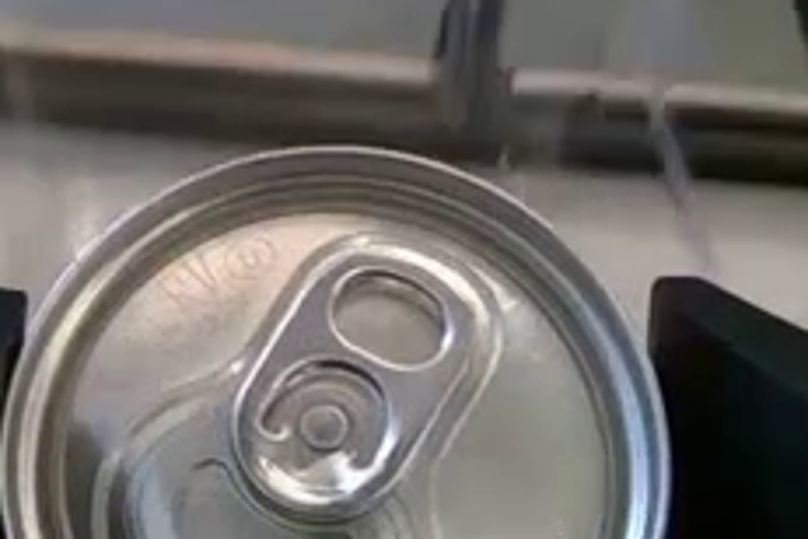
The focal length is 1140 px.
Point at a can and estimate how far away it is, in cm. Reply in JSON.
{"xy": [337, 432], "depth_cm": 9.0}
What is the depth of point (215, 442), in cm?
9.1
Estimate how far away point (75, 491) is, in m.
0.088
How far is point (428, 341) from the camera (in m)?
0.096
